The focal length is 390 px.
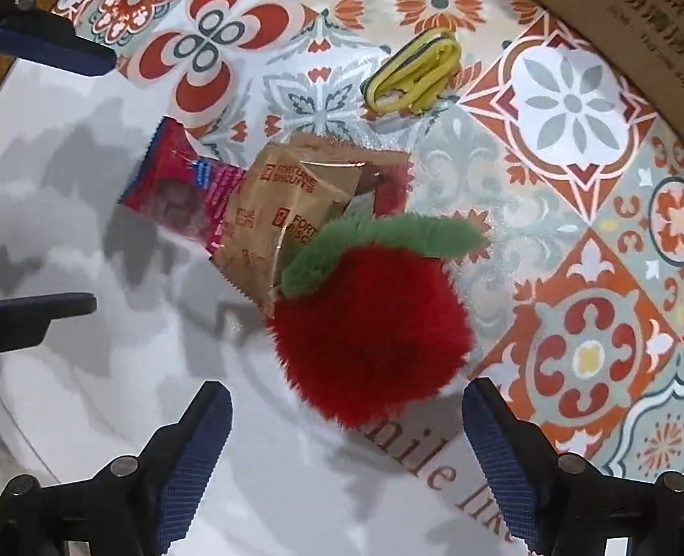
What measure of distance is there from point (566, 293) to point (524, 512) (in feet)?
0.44

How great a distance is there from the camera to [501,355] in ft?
0.58

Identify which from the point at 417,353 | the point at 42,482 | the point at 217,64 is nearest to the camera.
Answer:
the point at 417,353

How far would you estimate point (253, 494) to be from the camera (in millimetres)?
195

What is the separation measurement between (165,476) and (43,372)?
0.748 ft

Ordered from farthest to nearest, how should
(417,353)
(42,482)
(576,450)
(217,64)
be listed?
(42,482)
(217,64)
(576,450)
(417,353)

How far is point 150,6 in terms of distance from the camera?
20.0cm

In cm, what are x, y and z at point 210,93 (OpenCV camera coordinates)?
(-7.4, -10.3, 19.4)

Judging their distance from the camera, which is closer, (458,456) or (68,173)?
(458,456)

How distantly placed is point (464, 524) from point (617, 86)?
26.3 centimetres

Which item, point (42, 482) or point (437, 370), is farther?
point (42, 482)

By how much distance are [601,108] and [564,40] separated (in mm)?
45

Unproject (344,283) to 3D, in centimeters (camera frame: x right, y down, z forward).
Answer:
(0.1, 0.2, 12.2)

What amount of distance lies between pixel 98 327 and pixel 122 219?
6.7cm

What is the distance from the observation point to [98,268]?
20.5cm

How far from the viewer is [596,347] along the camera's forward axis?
0.559ft

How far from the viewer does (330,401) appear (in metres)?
0.13

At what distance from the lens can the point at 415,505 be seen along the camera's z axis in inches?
7.22

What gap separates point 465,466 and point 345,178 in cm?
15.2

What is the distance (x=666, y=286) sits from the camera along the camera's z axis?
16.4 centimetres

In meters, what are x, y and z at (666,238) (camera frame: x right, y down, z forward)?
(0.180, -0.023, 0.164)

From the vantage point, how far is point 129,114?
0.20 metres
